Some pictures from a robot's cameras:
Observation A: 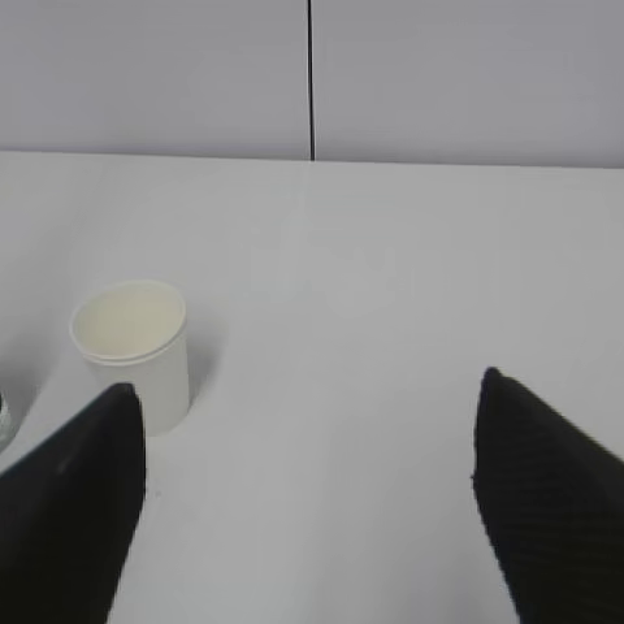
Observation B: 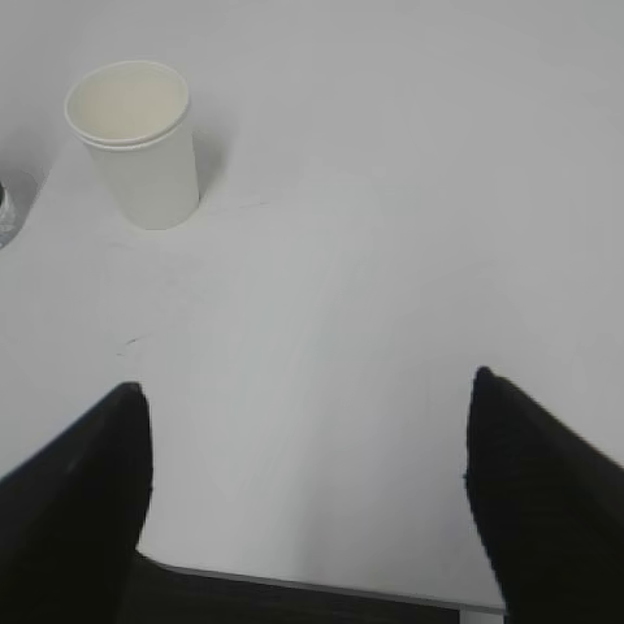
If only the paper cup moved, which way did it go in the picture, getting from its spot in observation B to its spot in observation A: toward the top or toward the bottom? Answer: toward the bottom
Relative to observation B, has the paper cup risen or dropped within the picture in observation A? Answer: dropped
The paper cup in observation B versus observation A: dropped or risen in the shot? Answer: risen
